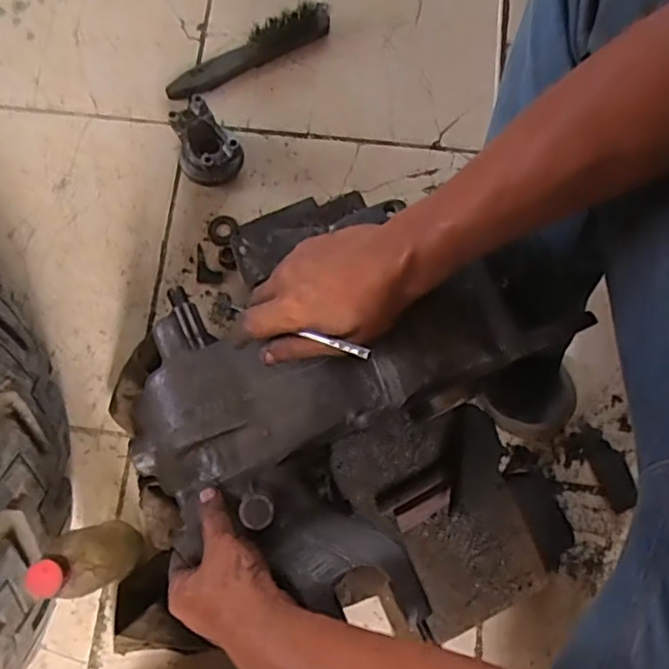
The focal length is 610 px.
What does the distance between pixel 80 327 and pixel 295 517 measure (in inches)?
16.19

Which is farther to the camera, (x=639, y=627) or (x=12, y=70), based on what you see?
(x=12, y=70)

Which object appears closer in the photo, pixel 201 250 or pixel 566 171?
pixel 566 171

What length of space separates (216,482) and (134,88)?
0.576 meters

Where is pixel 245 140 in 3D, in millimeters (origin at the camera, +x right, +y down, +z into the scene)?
(-113, -245, 776)

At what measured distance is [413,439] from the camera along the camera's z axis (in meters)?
0.637

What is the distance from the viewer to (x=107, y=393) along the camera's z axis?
701mm

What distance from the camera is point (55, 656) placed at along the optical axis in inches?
24.85

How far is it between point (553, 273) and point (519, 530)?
0.267 meters

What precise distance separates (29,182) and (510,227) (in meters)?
0.640

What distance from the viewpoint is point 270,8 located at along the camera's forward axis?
858 mm

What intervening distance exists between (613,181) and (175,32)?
68.7 cm

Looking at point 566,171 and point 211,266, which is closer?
point 566,171

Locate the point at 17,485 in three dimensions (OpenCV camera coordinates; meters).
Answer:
(-0.276, 0.131, 0.524)

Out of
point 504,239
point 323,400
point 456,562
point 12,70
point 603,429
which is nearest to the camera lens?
point 504,239

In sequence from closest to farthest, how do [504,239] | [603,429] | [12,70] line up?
[504,239] < [603,429] < [12,70]

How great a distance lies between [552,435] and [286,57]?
60.1cm

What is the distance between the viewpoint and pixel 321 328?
0.437 meters

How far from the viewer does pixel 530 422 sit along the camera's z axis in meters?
0.681

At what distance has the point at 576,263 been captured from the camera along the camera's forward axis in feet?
1.725

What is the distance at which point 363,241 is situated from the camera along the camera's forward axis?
0.445 m

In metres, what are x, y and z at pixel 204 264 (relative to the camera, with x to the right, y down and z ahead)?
(-0.160, -0.086, 0.753)

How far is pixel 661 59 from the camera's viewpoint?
1.073 ft
